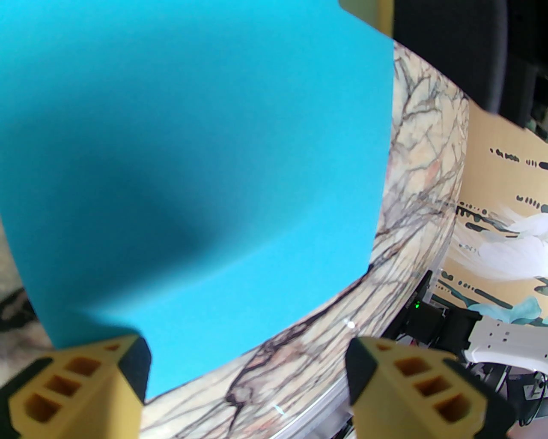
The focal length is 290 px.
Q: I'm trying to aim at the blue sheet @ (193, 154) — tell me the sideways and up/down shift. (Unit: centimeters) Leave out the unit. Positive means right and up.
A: [-1.0, 6.0]
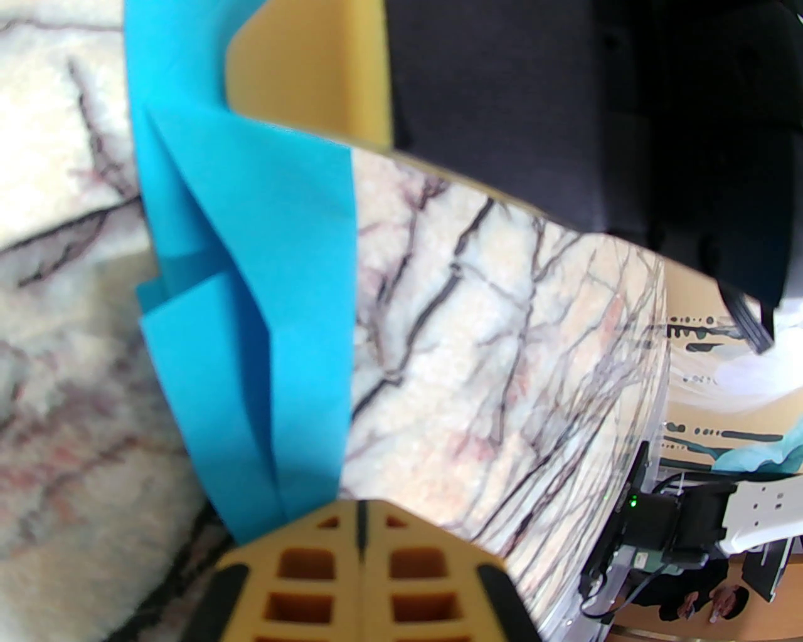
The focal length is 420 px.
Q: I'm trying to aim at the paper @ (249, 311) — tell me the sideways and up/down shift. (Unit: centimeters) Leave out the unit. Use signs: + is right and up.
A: [-1.6, 4.8]
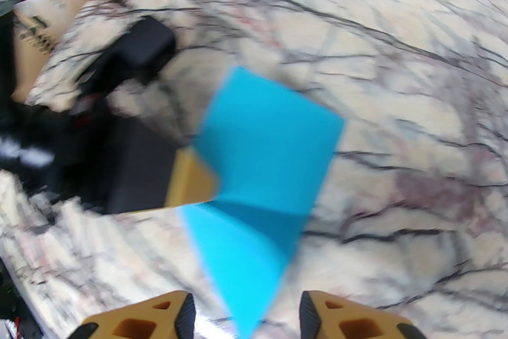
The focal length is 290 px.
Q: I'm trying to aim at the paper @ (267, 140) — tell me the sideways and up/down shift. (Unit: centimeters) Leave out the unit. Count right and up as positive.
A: [1.0, 0.1]
